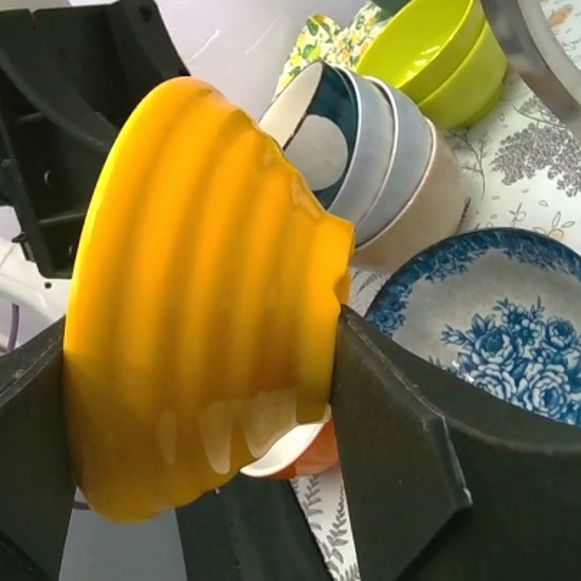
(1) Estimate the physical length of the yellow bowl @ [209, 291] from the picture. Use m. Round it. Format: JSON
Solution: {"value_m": 0.10}
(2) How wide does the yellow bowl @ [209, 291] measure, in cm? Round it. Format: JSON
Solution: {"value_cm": 6}
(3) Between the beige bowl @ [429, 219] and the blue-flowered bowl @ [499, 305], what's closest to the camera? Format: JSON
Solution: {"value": "blue-flowered bowl"}
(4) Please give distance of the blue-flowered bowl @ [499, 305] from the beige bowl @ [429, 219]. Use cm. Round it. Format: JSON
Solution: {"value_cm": 9}
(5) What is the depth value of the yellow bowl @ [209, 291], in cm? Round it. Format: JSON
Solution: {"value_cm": 12}
